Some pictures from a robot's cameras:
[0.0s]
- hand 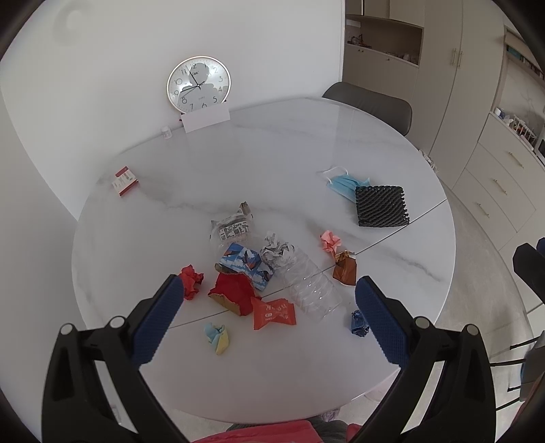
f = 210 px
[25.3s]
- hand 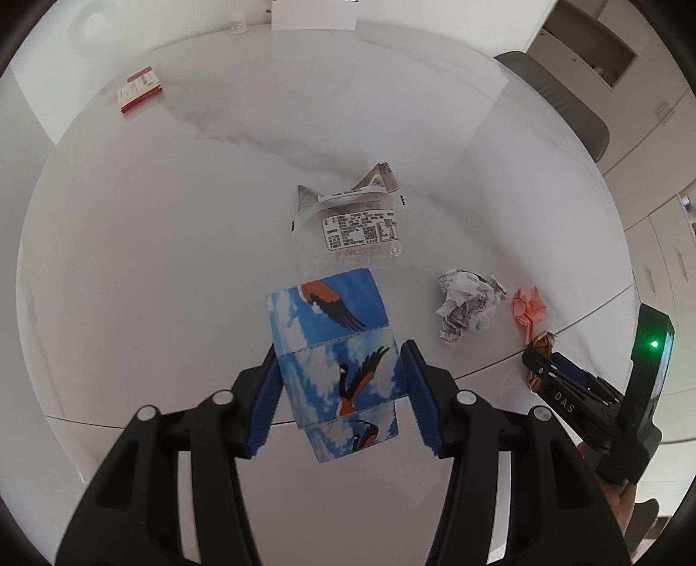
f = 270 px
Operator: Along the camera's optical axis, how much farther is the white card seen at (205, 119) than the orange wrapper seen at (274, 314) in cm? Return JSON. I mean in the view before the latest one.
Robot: {"answer_cm": 42.4}
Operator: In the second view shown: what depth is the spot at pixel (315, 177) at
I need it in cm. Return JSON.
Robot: {"answer_cm": 25.0}
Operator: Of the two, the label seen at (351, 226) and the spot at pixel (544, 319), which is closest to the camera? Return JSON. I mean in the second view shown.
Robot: {"answer": "label seen at (351, 226)"}
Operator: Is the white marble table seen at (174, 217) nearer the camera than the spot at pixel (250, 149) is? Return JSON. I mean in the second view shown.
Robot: {"answer": true}
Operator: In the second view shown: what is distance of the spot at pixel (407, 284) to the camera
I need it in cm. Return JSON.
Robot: {"answer_cm": 22.8}
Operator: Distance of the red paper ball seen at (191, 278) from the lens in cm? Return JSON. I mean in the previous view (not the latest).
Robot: {"answer_cm": 33.1}
